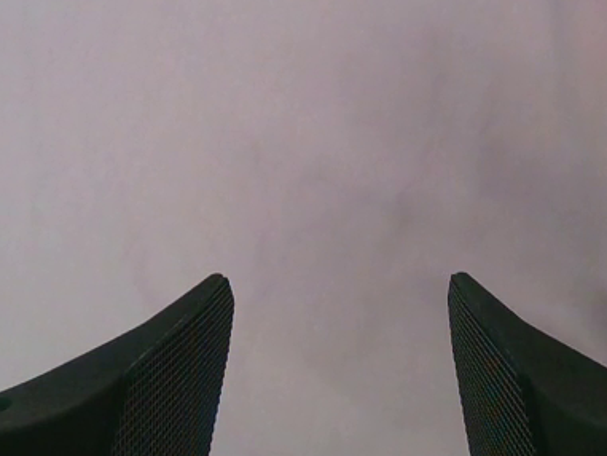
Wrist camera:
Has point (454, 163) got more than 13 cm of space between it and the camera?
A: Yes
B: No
A: Yes
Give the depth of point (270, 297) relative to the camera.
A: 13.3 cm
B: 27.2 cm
B: 27.2 cm
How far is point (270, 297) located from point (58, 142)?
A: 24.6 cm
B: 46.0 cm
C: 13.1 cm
C: 13.1 cm
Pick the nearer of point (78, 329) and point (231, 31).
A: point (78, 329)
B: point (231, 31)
B: point (231, 31)
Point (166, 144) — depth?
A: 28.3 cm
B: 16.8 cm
A: 28.3 cm
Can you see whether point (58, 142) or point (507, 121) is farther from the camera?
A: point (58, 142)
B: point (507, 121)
A: point (58, 142)
